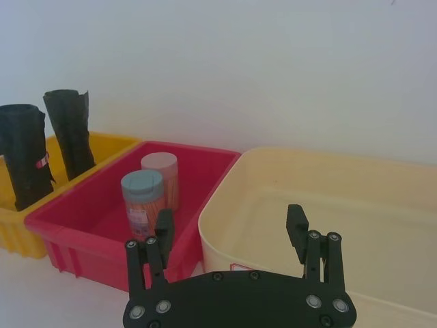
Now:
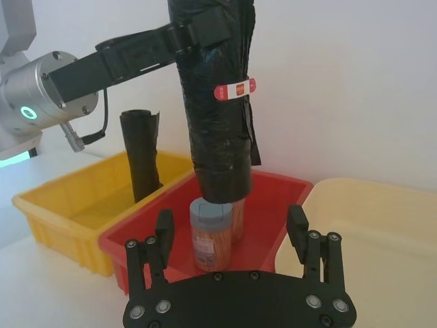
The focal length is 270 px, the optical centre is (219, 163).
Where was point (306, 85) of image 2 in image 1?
[231, 61]
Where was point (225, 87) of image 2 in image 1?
moved
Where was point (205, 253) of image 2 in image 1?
[140, 223]
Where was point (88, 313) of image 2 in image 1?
[20, 295]
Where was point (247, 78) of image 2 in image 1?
moved
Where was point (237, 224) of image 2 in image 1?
[172, 196]
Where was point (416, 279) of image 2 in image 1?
[326, 227]
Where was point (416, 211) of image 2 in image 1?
[327, 171]
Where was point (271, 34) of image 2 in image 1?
[195, 11]
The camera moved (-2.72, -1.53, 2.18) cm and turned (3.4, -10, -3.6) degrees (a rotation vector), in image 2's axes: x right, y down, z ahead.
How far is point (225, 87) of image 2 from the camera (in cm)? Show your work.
Same point in image 1: it moved, so can't triangulate
Depth: about 18.1 cm
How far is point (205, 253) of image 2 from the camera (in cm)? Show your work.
Same point in image 1: (140, 223)
Lens distortion: small
Corrected for the turn = (140, 223) rotated by (-3.4, 10, 3.6) degrees = (184, 234)
Parallax in x = 184 - 205 = -21 px
Pixels from centre = 184 - 219 = -35 px
Depth = (focal length * move right - pixels from centre * move ahead) / parallax = (270 * (-2.72) - (-35) * 2.18) / (-21) = (-734.4 - (-76.3)) / (-21) = -658.1 / (-21) = 31.3 cm
